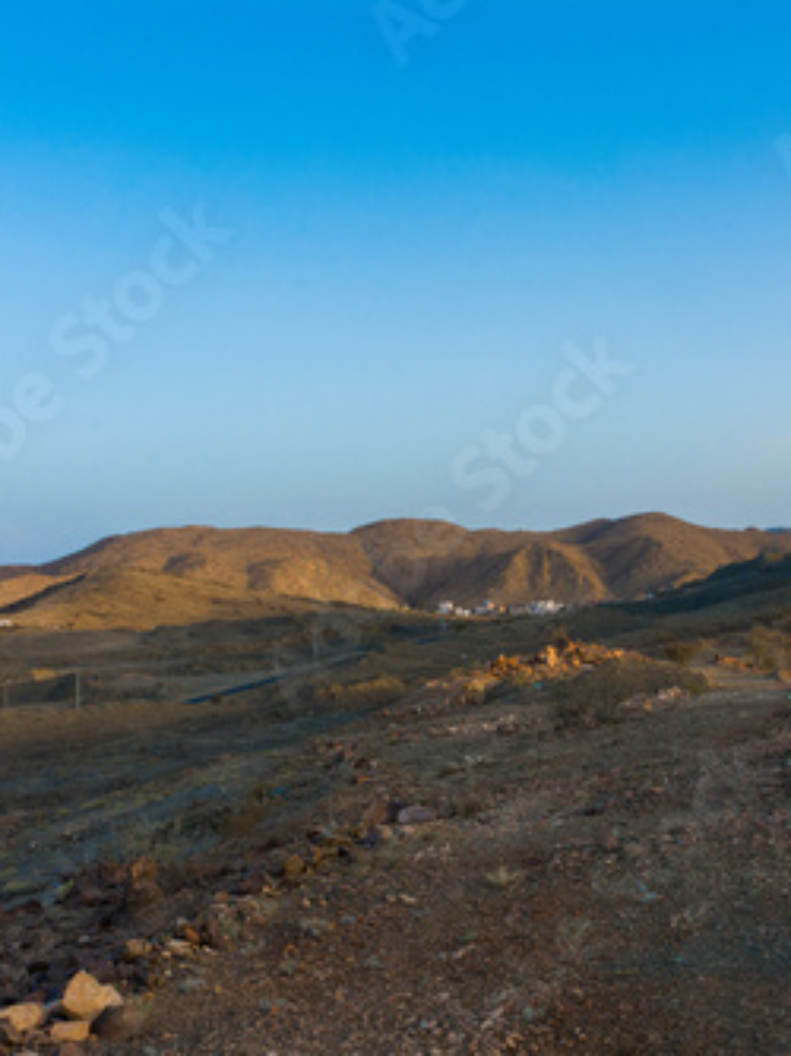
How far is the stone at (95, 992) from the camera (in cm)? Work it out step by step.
Endpoints: (60, 1000), (123, 999)
True size ≈ 32.3 cm
Size in pixels = sqrt((123 - 60)^2 + (1000 - 999)^2) = 63 px
Focal length ≈ 990 px
Distance from the camera = focal length * true size / size in pixels = 990 * 32.3 / 63 = 507.6 cm
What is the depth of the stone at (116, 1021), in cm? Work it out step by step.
Endpoints: (92, 1029), (145, 1017)
True size ≈ 26.9 cm
Size in pixels = sqrt((145 - 92)^2 + (1029 - 1017)^2) = 54 px
Distance from the camera = focal length * true size / size in pixels = 990 * 26.9 / 54 = 493.2 cm
